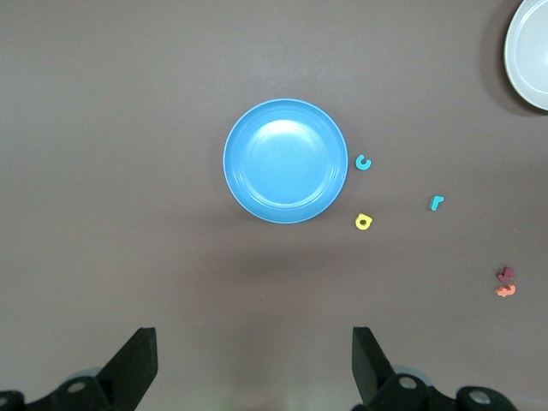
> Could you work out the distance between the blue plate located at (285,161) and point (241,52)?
0.182 m.
